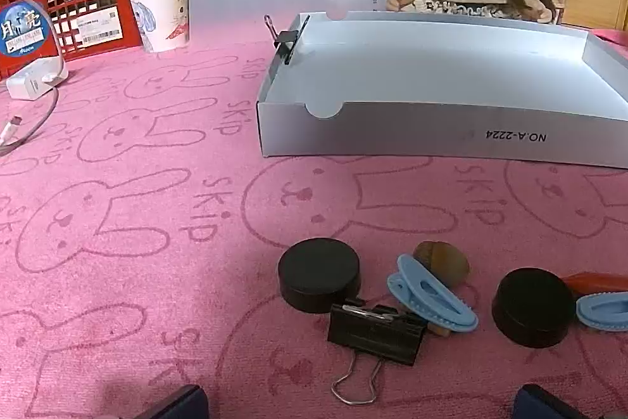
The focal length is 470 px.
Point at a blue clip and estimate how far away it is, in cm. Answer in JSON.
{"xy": [413, 285], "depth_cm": 18.0}
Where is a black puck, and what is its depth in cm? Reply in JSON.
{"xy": [318, 270], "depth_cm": 19.1}
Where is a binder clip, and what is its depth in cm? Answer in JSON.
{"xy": [378, 331], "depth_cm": 16.8}
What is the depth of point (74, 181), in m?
0.26
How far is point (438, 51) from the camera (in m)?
0.40
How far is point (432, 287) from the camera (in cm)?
18.4
